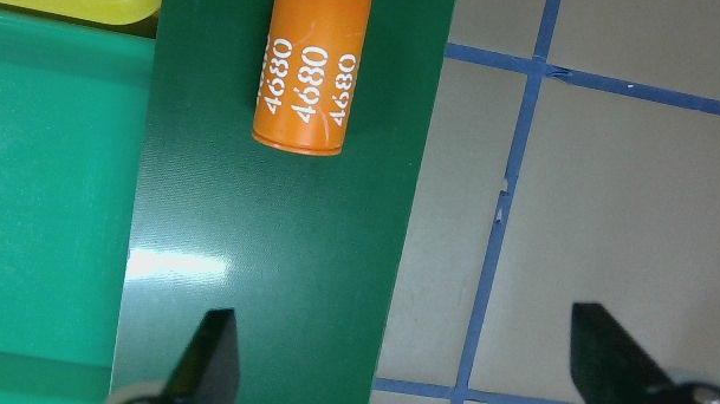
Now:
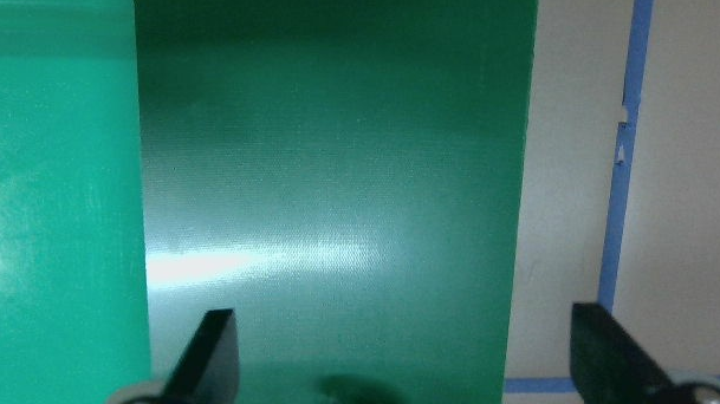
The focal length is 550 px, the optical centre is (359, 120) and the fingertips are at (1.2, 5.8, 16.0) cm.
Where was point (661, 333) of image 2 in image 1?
[516, 360]
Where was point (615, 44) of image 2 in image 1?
[503, 132]
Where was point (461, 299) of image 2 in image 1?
[352, 309]
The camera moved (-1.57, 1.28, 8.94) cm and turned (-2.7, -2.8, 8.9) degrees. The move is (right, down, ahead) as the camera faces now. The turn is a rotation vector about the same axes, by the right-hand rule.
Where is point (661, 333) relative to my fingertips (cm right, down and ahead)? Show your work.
Same point in image 1: (516, 360)
Lens distortion: small
Without the rotation = (516, 360) rotated by (2.7, 2.8, -8.9) degrees = (576, 305)
Parallax in x = 576 − 661 = -85 px
Pixels from centre = 576 − 359 = 217 px
Depth = (focal length × move right − pixels from centre × move ahead) ÷ parallax = (550 × (-1.57) − 217 × 8.94) ÷ (-85) = (-863.5 − 1939.98) ÷ (-85) = -2803.48 ÷ (-85) = 33.0 cm
Right of the camera = (x − centre x) × depth ÷ focal length = (661 − 359) × 33.0 ÷ 550 = 18.1 cm
Down from the camera = (y − centre y) × depth ÷ focal length = (333 − 120) × 33.0 ÷ 550 = 12.8 cm
Offset = (right, down, depth) − fingertips = (18.1, 12.8, 33.0) − (1.2, 5.8, 16.0) = (16.9, 7.0, 17.0) cm
Between the fingers? no
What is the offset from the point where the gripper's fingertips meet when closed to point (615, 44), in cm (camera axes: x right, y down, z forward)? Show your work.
Same point in image 1: (503, 132)
Lens distortion: small
Without the rotation = (503, 132) rotated by (2.7, 2.8, -8.9) degrees = (530, 81)
Parallax in x = 530 − 615 = -85 px
Pixels from centre = 530 − 359 = 171 px
Depth = (focal length × move right − pixels from centre × move ahead) ÷ parallax = (550 × (-1.57) − 171 × 8.94) ÷ (-85) = (-863.5 − 1528.74) ÷ (-85) = -2392.24 ÷ (-85) = 28.1 cm
Right of the camera = (x − centre x) × depth ÷ focal length = (615 − 359) × 28.1 ÷ 550 = 13.1 cm
Down from the camera = (y − centre y) × depth ÷ focal length = (44 − 120) × 28.1 ÷ 550 = -3.9 cm
Offset = (right, down, depth) − fingertips = (13.1, -3.9, 28.1) − (1.2, 5.8, 16.0) = (11.9, -9.7, 12.1) cm
Between the fingers? no
